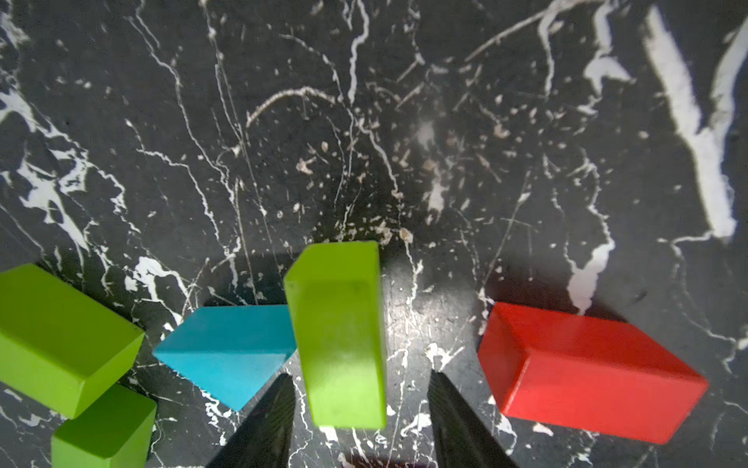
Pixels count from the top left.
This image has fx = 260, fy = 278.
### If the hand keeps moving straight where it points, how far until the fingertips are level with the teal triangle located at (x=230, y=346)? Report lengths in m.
0.005 m

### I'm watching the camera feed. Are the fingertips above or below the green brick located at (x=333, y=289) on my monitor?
below

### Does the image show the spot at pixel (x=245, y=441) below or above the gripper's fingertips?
below

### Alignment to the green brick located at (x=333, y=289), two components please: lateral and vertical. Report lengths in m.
0.010 m to the left / 0.039 m up

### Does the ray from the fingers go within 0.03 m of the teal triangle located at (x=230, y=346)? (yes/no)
no

